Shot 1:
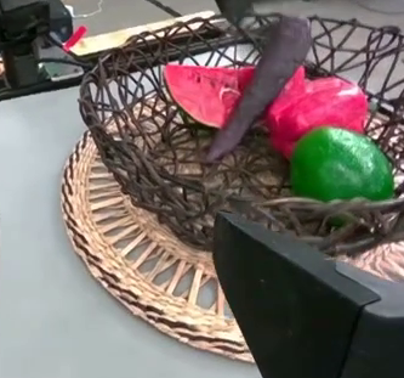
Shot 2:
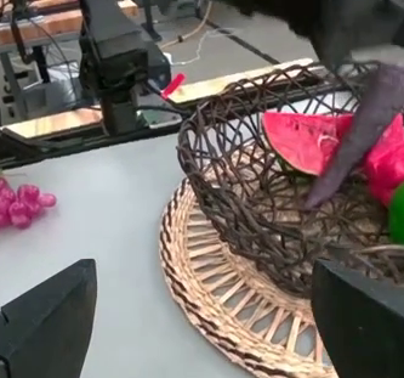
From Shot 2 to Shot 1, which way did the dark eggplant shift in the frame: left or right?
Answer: left
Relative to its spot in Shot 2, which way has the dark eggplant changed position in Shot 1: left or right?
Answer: left
